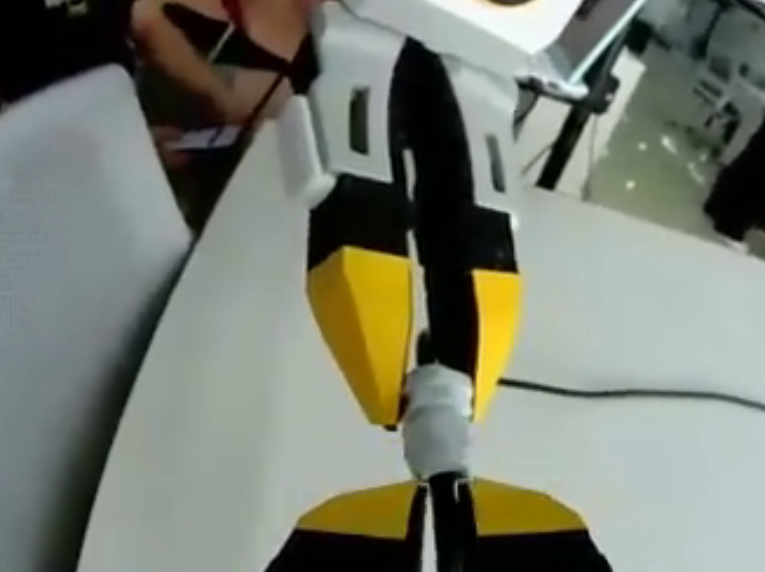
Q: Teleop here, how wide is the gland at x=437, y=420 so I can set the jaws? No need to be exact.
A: 2 centimetres.
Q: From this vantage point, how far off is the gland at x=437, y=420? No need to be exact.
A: 12 centimetres.
